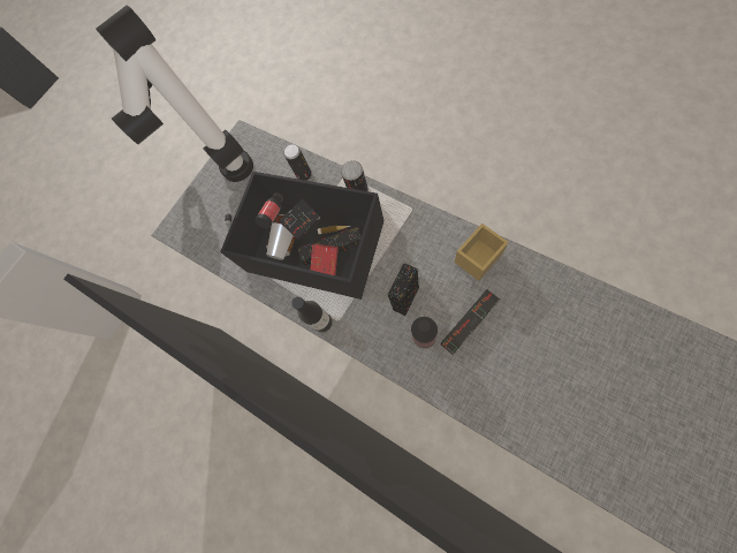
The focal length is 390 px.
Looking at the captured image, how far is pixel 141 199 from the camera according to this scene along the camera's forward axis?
2299 millimetres

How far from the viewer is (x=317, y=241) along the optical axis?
1.172 m

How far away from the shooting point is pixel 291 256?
3.974ft

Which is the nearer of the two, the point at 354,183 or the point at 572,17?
the point at 354,183

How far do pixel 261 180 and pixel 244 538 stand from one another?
1510 mm

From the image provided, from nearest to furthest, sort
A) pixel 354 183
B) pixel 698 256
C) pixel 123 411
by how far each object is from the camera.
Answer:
pixel 354 183, pixel 698 256, pixel 123 411

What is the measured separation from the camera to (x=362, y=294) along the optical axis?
1.132 meters

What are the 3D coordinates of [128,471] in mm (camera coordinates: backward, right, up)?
(-1813, -1125, -915)

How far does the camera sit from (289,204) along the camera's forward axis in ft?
4.156

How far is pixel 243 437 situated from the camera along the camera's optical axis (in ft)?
5.864

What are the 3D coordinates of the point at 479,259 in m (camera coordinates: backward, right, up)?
(-1.124, 0.323, 0.049)

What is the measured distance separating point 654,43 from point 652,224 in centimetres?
110.7

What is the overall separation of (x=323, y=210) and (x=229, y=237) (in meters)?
0.308

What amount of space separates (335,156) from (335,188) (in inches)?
47.82

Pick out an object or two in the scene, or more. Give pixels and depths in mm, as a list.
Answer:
- bottle [312,315]: 977 mm
- box [299,219]: 1073 mm
- bin [480,251]: 1131 mm
- cup [279,241]: 1093 mm

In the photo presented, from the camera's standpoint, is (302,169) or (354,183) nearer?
(354,183)

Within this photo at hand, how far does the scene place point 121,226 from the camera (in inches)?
88.95

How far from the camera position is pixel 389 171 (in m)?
2.118
